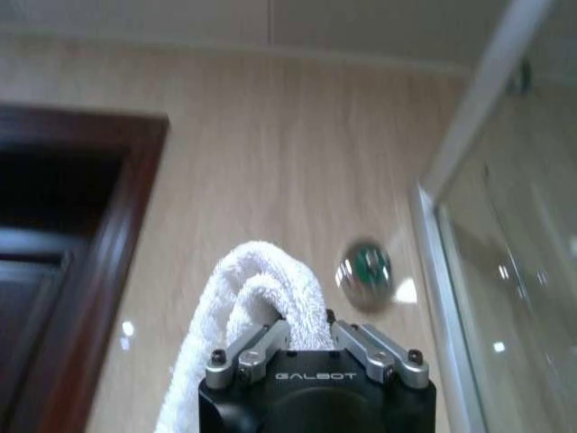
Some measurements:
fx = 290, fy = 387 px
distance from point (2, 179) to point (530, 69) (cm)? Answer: 90.7 cm
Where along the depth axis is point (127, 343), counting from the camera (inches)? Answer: 16.6 in
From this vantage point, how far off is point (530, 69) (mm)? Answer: 345 mm
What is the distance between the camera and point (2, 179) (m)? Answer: 0.593 m
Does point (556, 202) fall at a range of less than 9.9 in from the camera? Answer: no
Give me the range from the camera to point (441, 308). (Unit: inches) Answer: 18.1 in
